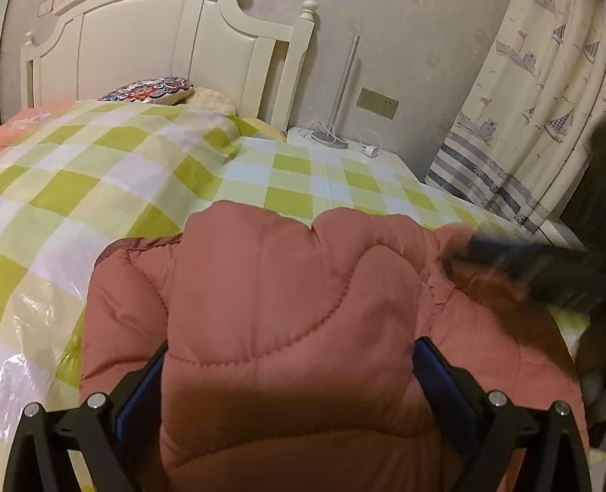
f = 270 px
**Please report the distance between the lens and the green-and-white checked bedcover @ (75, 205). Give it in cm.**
roughly 17.0 centimeters

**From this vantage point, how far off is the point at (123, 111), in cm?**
roughly 30.7 centimeters

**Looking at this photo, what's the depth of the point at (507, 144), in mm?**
roughly 695 millimeters

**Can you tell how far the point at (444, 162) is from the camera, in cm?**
roughly 91.5 centimeters

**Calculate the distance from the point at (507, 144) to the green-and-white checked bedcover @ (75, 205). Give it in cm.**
roughly 107.5 centimeters

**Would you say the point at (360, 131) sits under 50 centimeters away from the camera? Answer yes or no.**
no

